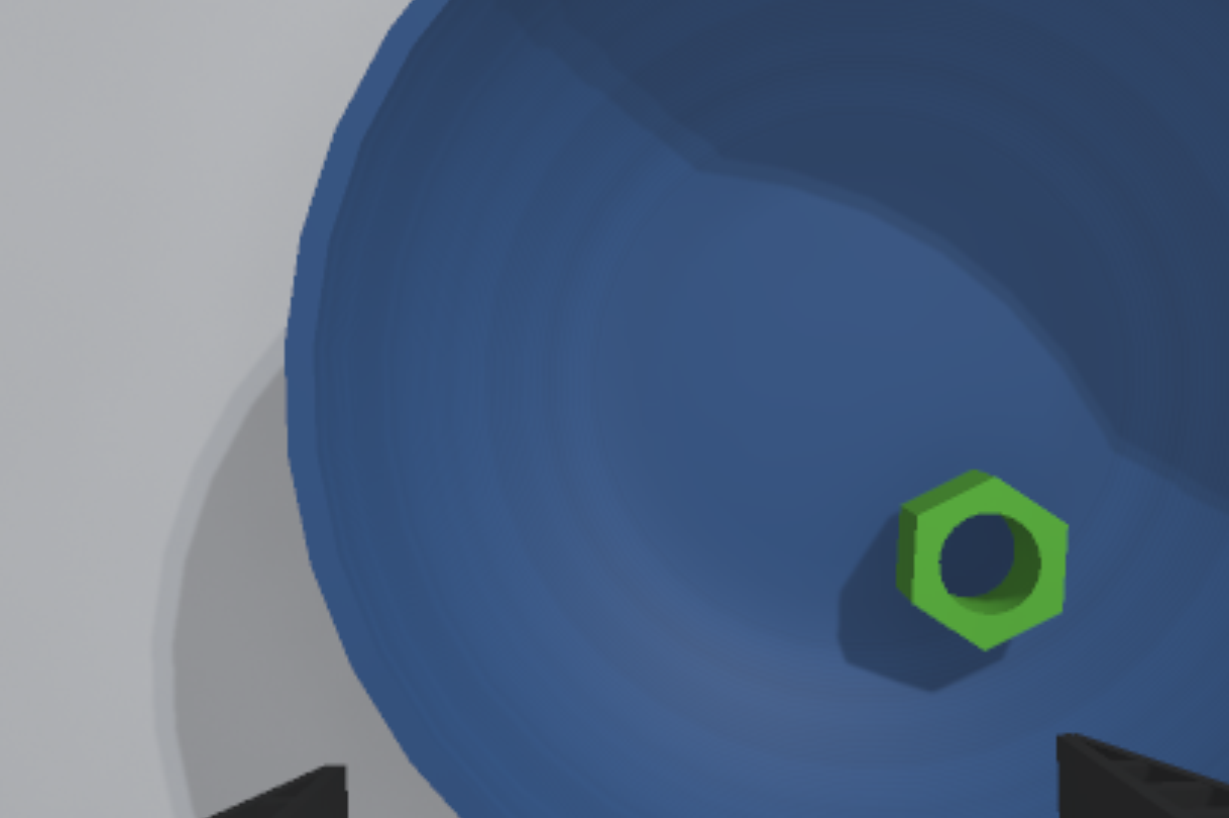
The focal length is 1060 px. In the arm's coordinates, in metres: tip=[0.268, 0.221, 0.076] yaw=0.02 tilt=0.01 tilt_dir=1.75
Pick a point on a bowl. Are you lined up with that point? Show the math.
Bowl: at (882, 274)
Spot straight below the gripper: (698, 731)
Offset right in the picture ~ 0.028 m
Offset up in the picture ~ 0.058 m
Picture right, in the arm's axes = (cos(yaw), sin(yaw)) = (cos(0.02), sin(0.02)) = (1.000, 0.020)
Picture up, in the arm's axes = (-sin(yaw), cos(yaw)) = (-0.020, 1.000)
Move = offset right * picture right + offset up * picture up = 0.028 * (1.000, 0.020) + 0.058 * (-0.020, 1.000) = (0.027, 0.059) m
Goal = tip + move = (0.268, 0.221) + (0.027, 0.059) = (0.295, 0.280) m
Length of the move = sqrt(0.027**2 + 0.059**2) = 0.065 m
Lined up (within 0.02 m)? 0.065 >= 0.02, so no
